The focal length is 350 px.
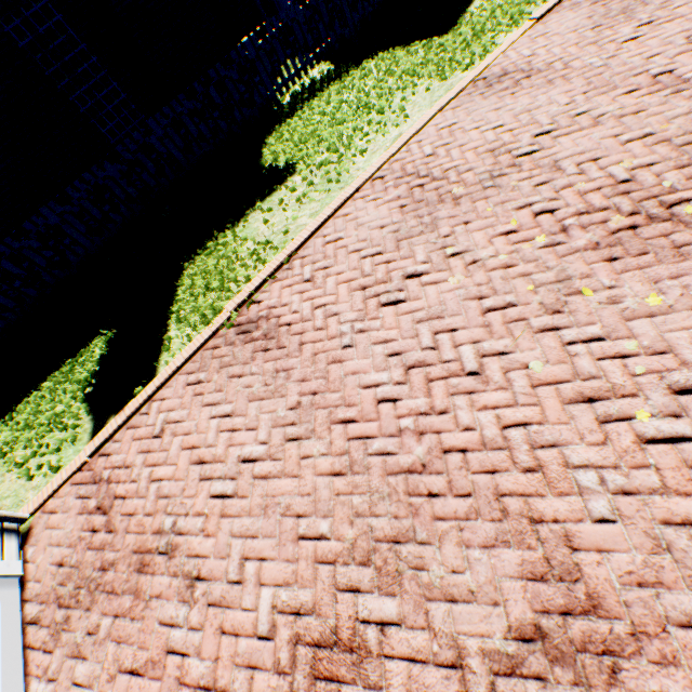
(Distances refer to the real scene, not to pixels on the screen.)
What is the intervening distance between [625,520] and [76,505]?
17.4 ft

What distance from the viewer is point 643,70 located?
14.5 ft

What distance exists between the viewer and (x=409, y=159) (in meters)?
5.24

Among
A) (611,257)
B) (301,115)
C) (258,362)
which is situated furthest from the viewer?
(301,115)

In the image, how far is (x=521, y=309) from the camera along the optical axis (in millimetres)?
3229

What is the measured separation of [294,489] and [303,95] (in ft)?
27.9

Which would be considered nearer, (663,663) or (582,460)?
(663,663)

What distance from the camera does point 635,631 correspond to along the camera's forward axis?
76.2 inches

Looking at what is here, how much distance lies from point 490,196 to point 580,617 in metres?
4.03

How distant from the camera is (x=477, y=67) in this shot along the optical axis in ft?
19.6

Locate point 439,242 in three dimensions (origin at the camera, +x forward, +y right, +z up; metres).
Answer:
(4.07, 1.10, 1.22)

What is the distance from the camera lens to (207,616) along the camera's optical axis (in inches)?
112

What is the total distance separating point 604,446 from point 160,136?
885 cm

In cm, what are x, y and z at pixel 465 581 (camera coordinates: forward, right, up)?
(233, 81, -159)

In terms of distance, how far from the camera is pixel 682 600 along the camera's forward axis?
193cm

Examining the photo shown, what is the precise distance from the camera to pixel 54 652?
10.4 ft

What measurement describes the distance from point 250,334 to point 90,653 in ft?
11.0

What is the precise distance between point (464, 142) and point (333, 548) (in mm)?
5362

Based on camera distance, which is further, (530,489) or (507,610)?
(530,489)

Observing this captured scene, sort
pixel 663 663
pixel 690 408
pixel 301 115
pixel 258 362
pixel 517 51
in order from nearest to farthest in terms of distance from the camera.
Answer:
pixel 663 663
pixel 690 408
pixel 258 362
pixel 517 51
pixel 301 115

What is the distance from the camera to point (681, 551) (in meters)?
2.03

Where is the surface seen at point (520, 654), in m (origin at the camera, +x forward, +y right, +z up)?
(2.06, 1.04, -1.83)
